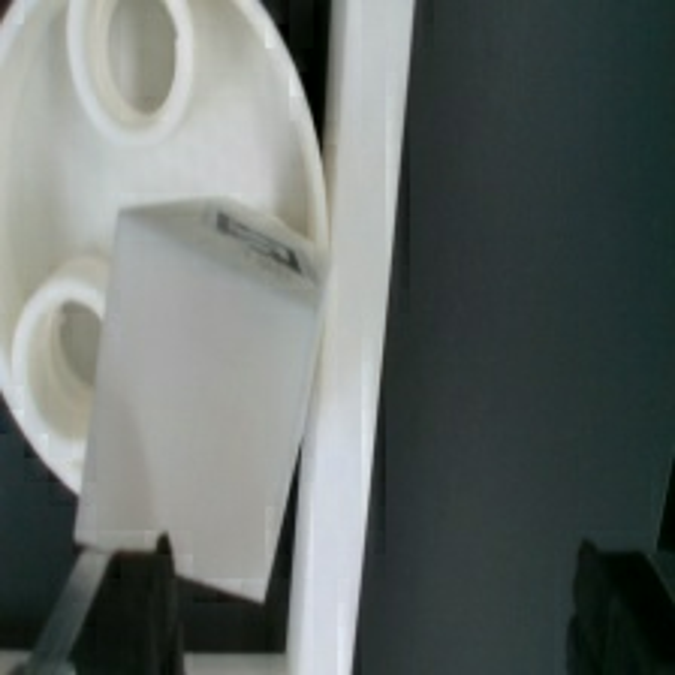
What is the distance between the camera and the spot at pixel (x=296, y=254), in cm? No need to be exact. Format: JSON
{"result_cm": 12}
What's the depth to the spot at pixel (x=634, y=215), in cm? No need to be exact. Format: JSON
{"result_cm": 21}
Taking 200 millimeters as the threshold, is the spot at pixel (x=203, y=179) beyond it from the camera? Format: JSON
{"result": false}
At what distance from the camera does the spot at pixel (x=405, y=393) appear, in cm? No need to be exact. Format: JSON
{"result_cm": 20}
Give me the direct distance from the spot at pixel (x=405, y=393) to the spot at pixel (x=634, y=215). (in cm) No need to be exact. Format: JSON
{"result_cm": 11}
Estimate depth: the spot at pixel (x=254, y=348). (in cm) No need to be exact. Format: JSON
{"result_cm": 9}
